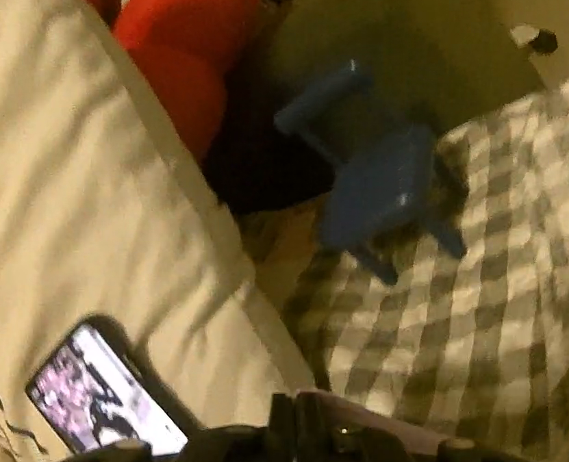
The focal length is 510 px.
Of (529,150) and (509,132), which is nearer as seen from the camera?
(529,150)

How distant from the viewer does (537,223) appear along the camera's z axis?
21.1cm

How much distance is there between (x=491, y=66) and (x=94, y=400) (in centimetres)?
33.8

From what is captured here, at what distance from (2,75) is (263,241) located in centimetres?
23.9

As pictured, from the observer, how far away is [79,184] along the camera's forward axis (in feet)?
0.707

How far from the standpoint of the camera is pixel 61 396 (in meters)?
0.221

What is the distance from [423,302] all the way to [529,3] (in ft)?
4.160

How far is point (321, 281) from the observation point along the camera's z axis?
1.053ft

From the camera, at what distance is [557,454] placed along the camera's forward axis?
0.451 feet

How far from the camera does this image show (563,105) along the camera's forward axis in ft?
0.791

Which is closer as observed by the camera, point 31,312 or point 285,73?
point 31,312

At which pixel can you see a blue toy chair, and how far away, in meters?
(378, 172), 0.263 meters

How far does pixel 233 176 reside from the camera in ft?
1.331

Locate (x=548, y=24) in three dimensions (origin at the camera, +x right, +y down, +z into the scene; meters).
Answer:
(0.623, -0.509, 1.041)

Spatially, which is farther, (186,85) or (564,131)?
(186,85)

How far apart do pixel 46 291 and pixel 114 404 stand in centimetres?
6.1

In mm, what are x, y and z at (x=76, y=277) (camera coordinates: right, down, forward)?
(-94, 20, 217)

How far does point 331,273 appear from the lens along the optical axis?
0.323 metres
